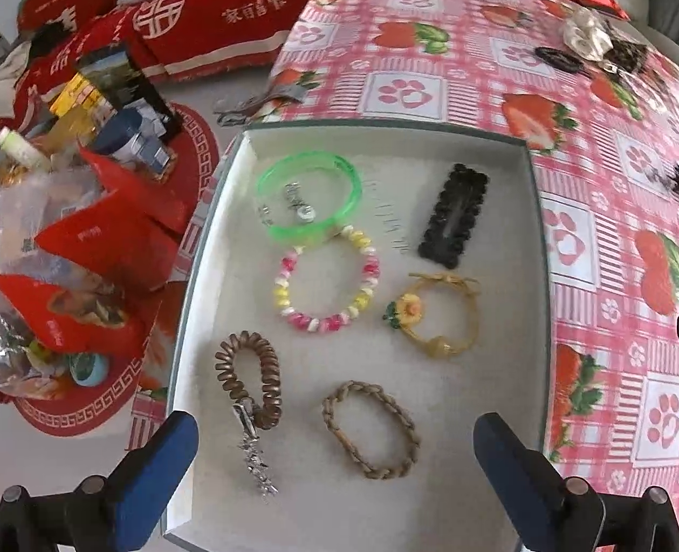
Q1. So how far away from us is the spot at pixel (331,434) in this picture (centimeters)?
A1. 17.7 cm.

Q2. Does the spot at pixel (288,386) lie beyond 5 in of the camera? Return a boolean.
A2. True

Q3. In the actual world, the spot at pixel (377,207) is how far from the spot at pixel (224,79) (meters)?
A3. 1.263 m.

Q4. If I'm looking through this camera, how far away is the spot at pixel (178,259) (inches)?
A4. 8.9 in.

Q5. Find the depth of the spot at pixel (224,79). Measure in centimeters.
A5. 111.3 cm.

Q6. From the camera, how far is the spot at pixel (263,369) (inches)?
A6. 7.1 in.

